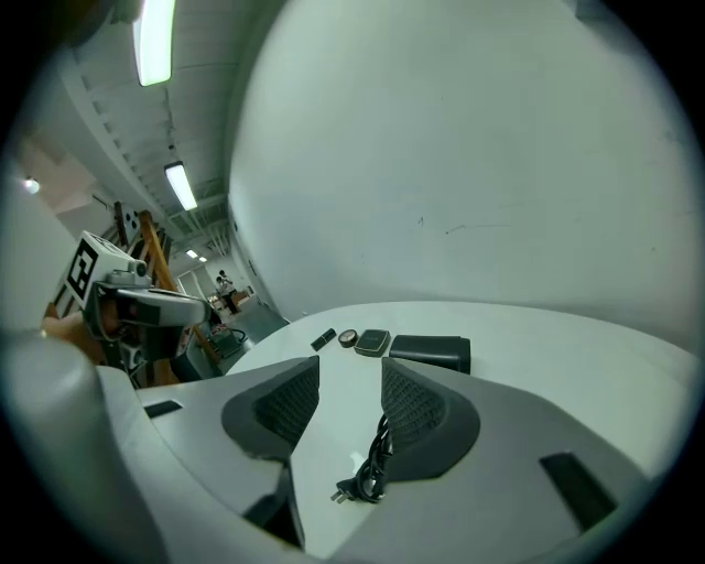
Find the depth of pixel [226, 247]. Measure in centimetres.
406.9 cm
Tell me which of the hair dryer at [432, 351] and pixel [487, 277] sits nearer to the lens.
the hair dryer at [432, 351]
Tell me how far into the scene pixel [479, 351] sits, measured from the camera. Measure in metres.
0.234 m
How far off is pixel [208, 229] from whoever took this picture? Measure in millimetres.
3124 mm
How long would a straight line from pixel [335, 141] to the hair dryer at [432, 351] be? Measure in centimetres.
59.1 cm
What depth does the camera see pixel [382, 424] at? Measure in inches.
7.5 in
